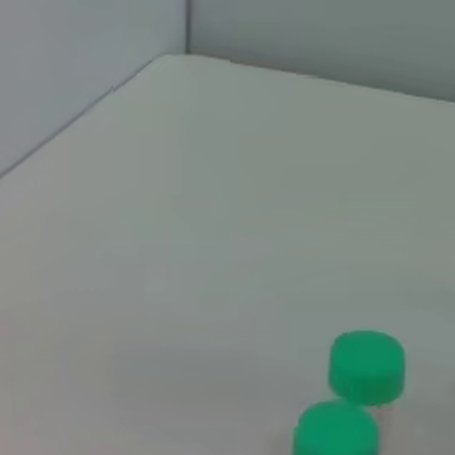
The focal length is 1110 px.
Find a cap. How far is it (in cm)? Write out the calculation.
Position in the image: (337, 433)
Edge pixels: (293, 444), (379, 444)
Span in pixels = 379 - 293 = 86 px
Physical span ≈ 2.0 cm
Depth = focal length * physical span / span in pixels = 1110 * 2.0 / 86 = 25.8 cm
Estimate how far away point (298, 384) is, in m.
0.47
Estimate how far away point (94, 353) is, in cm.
47.6
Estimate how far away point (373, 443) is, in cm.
26.5
